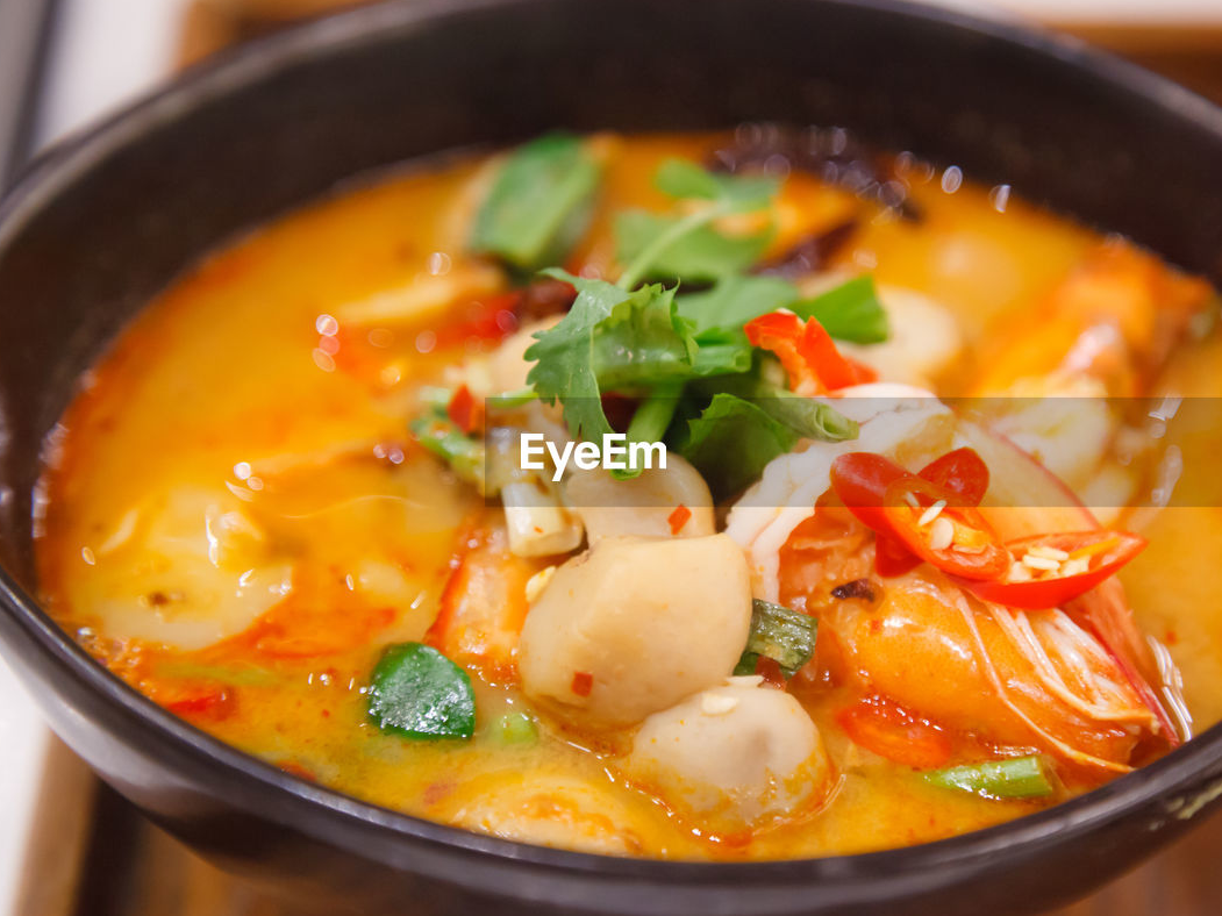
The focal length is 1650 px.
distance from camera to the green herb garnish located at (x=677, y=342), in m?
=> 0.19 metres.
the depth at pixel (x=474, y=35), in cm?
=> 25 centimetres.
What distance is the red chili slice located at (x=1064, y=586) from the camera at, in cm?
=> 18 centimetres.
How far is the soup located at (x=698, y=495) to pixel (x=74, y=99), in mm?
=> 154 millimetres.
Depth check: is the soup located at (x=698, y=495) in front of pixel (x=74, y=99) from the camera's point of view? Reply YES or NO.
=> YES.
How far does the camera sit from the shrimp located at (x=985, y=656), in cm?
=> 18 centimetres.
